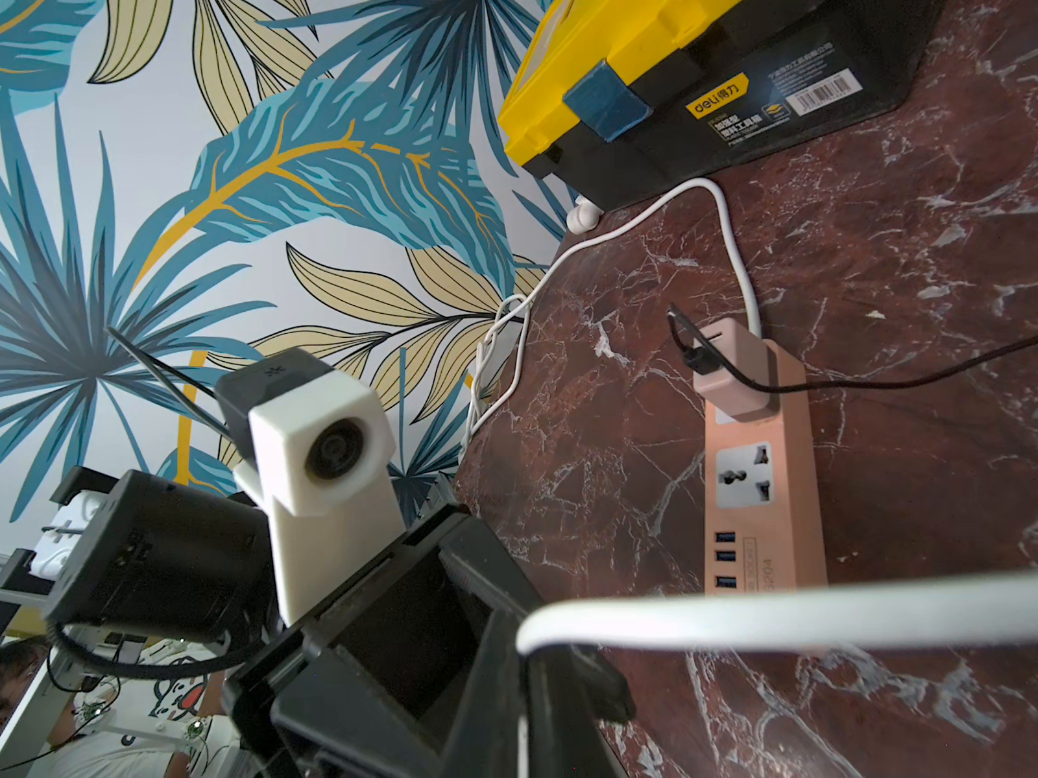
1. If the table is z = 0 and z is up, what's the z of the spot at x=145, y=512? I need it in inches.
11.3
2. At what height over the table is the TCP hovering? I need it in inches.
7.8
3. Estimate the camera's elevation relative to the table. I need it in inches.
10.2
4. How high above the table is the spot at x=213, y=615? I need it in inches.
9.8
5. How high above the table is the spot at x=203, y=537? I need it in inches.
10.4
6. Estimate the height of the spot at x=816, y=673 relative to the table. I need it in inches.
0.0
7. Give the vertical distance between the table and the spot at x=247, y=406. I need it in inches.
10.5
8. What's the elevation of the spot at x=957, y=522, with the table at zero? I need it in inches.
0.0
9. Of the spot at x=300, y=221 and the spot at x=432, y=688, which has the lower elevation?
spot at x=432, y=688
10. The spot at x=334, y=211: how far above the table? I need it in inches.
11.6
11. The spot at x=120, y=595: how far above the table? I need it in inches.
11.1
